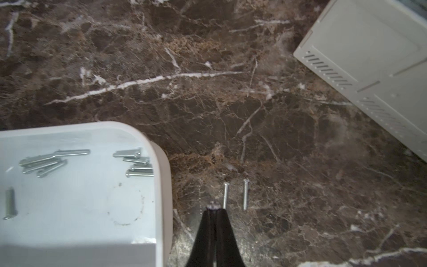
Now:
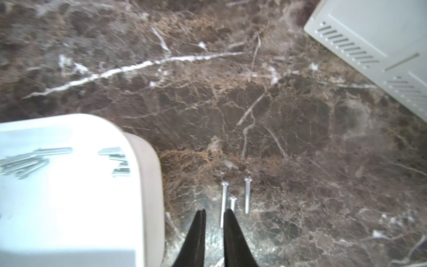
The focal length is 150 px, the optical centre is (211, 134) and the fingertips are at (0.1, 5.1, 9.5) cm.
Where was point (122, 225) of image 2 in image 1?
[134, 220]
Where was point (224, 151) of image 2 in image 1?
[226, 155]
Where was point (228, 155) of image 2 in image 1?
[229, 159]
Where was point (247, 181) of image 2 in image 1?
[245, 181]
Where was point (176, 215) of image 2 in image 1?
[182, 211]
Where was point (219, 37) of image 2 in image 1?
[223, 58]
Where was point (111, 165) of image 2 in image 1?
[125, 166]
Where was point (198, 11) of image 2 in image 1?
[205, 36]
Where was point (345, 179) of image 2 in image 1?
[327, 181]
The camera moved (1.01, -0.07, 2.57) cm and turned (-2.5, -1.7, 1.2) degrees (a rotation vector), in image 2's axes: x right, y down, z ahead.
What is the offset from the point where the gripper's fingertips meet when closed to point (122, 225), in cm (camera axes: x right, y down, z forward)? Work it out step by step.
Match in image 1: (134, 220)
Lens distortion: small
Without the rotation = (134, 220) rotated by (2.5, 1.7, -1.2) degrees = (143, 212)
Parallax in x = 143 - 122 = 21 px
Pixels from centre = 143 - 211 = -68 px
Depth = (focal length × move right - pixels from centre × move ahead) / parallax = (150 × 1.01 - (-68) × 2.57) / 21 = (151.5 - (-174.76)) / 21 = 326.26 / 21 = 15.5 cm
Right of the camera ≈ -9.2 cm
Down from the camera ≈ 8.8 cm
Offset = (right, down, depth) - fingertips = (-9.2, 8.8, 15.5) - (0.1, 5.1, 9.5) = (-9.3, 3.7, 6.0) cm
Would closing now pinch that exact spot? no
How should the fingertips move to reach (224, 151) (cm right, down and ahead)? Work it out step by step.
Match in image 1: (226, 155)
Lens distortion: small
Without the rotation = (226, 155) rotated by (2.5, 1.7, -1.2) degrees = (231, 148)
Parallax in x = 231 - 224 = 7 px, too small to triangulate
Depth by eye ≈ 16.2 cm
Right of the camera = (x - centre x) × depth / focal length = (224 - 211) × 16.2 / 150 = 1.4 cm
Down from the camera = (y - centre y) × depth / focal length = (151 - 134) × 16.2 / 150 = 1.8 cm
Offset = (right, down, depth) - fingertips = (1.4, 1.8, 16.2) - (0.1, 5.1, 9.5) = (1.3, -3.3, 6.7) cm
Would closing now pinch that exact spot? no
